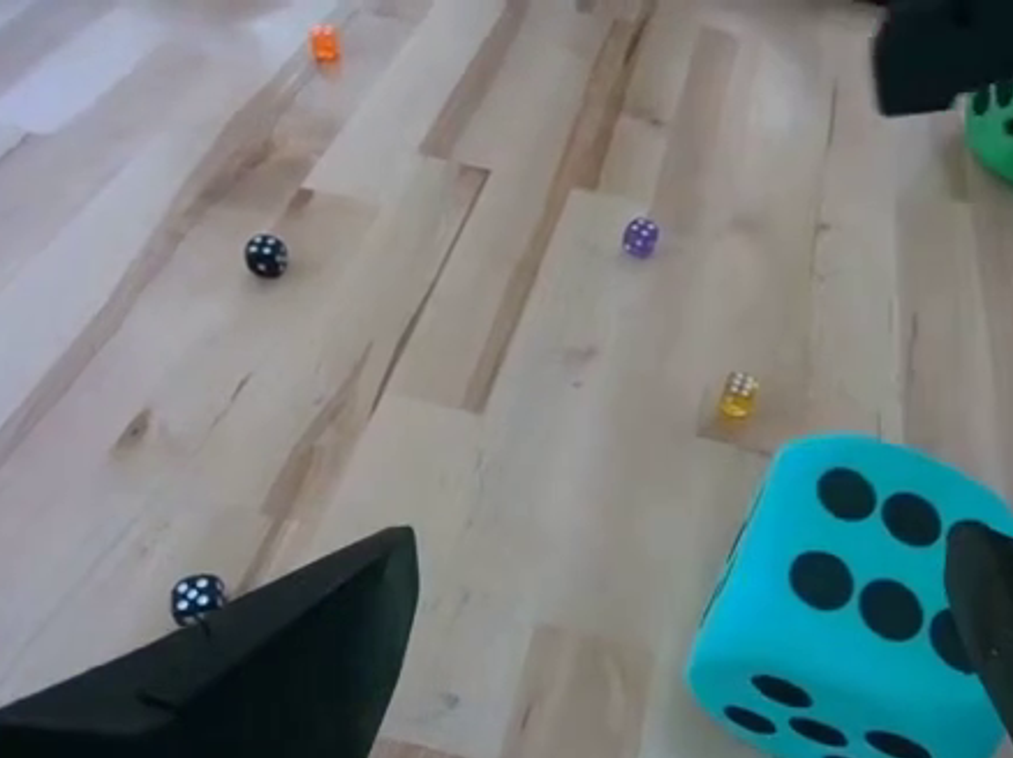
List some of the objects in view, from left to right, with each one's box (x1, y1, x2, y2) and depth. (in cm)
1. small black die: [245, 233, 289, 280]; 33.4 cm
2. small orange die: [310, 25, 340, 62]; 44.5 cm
3. small purple die: [622, 217, 659, 259]; 36.8 cm

